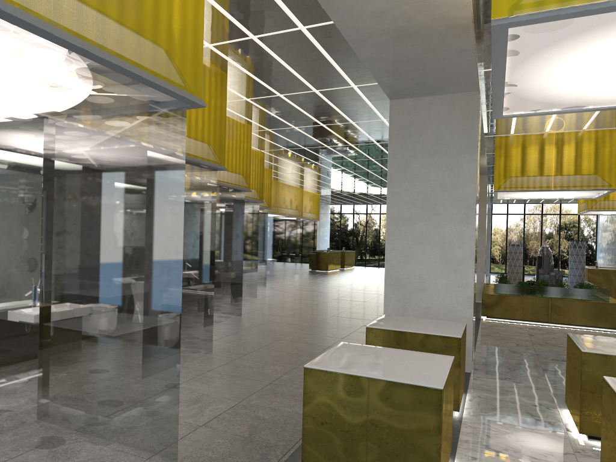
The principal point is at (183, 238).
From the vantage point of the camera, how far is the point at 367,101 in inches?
507

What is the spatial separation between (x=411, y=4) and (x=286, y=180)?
975 inches

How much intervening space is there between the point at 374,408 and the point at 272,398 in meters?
3.08

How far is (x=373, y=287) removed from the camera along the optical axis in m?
27.2

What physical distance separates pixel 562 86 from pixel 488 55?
4.54m

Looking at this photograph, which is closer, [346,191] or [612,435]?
[612,435]

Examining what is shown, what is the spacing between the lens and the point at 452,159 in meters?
9.98

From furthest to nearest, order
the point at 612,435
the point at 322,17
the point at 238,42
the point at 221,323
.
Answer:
the point at 221,323
the point at 238,42
the point at 322,17
the point at 612,435

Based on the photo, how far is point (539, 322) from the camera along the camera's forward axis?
1628cm

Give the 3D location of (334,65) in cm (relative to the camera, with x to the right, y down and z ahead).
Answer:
(301, -344, 1021)

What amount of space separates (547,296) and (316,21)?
13.4 metres

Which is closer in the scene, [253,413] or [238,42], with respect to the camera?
[253,413]

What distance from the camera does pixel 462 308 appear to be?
32.4ft

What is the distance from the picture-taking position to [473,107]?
9.79 metres

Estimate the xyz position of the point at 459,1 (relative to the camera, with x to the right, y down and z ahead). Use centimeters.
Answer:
(333, -285, 617)

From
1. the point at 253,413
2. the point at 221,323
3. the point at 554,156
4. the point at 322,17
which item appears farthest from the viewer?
the point at 554,156

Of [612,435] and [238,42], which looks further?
[238,42]

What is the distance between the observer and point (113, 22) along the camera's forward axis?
14.0 ft

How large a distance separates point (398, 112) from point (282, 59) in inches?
107

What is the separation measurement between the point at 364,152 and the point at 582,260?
8.08 m

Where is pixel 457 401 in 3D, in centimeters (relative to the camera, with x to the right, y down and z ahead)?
(383, 228, 718)

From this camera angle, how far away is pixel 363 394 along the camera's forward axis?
4.97 m

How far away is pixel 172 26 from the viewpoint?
504cm
